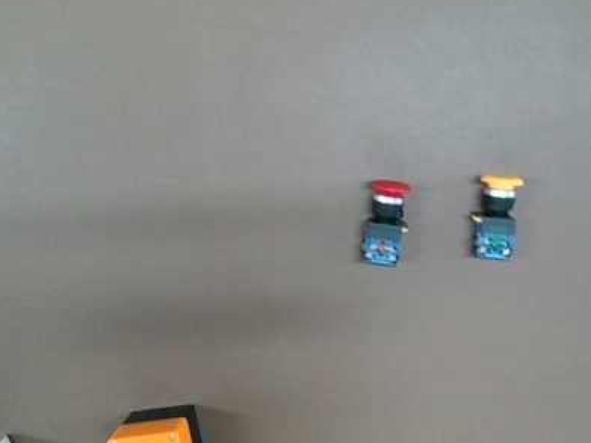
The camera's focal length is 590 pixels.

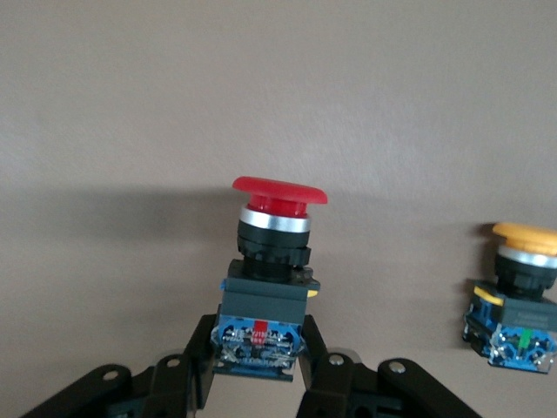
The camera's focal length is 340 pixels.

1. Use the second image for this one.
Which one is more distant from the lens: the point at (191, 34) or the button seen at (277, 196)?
the point at (191, 34)
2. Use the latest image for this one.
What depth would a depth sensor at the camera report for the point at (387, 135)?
7.6 in
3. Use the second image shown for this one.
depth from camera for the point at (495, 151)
7.6 in
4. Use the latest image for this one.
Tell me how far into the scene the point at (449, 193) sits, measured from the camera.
7.7 in
